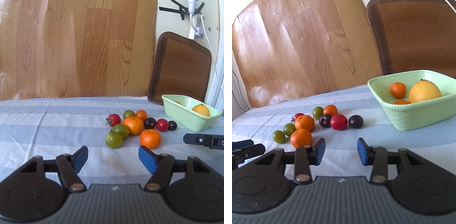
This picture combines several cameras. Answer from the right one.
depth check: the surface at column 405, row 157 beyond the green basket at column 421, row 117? Nope
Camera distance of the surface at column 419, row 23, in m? 0.278 m
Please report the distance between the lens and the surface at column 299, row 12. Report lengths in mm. 360 mm
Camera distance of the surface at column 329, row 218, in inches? 1.3 in
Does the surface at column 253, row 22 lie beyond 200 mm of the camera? Yep
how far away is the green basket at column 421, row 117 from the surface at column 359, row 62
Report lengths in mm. 322 mm
